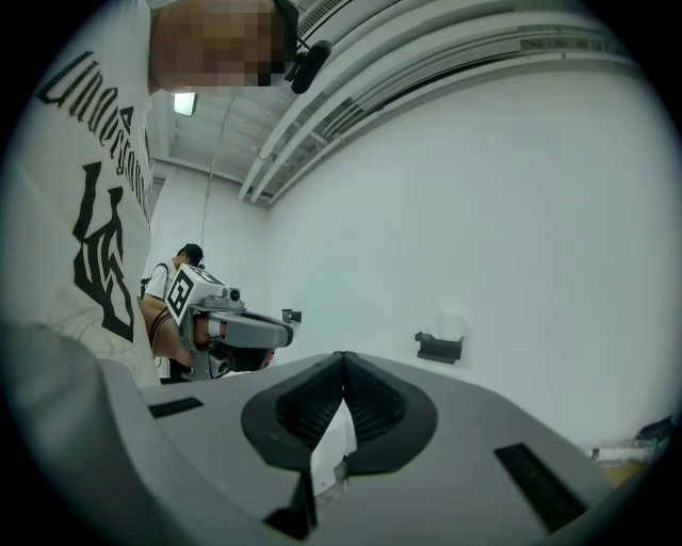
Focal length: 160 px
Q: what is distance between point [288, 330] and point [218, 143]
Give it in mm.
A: Close to 2441 mm.
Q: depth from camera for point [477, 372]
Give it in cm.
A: That's 43 cm.
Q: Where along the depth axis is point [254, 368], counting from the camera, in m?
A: Looks like 0.19 m.
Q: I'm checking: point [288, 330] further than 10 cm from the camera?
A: yes
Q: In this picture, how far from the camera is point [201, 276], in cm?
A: It's 18 cm away.
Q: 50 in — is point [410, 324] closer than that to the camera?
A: yes
